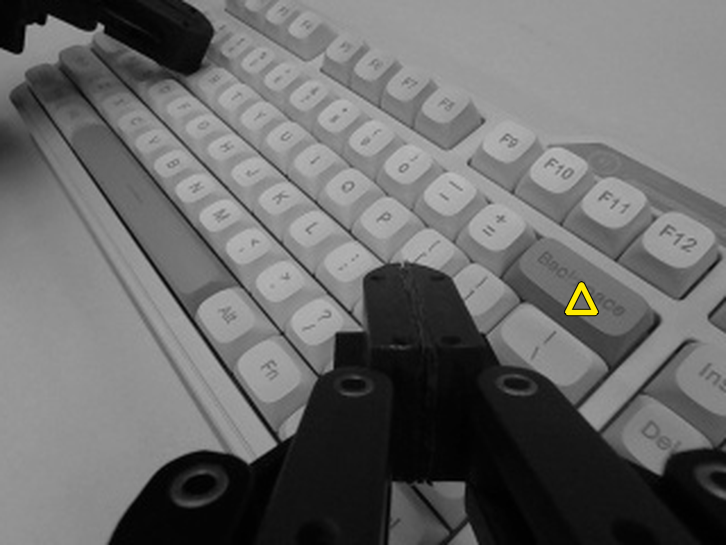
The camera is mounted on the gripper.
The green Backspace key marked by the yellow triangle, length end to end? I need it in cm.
3.6 cm
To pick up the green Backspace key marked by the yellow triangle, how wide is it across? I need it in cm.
1.7 cm
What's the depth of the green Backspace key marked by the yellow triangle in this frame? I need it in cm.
12.6 cm
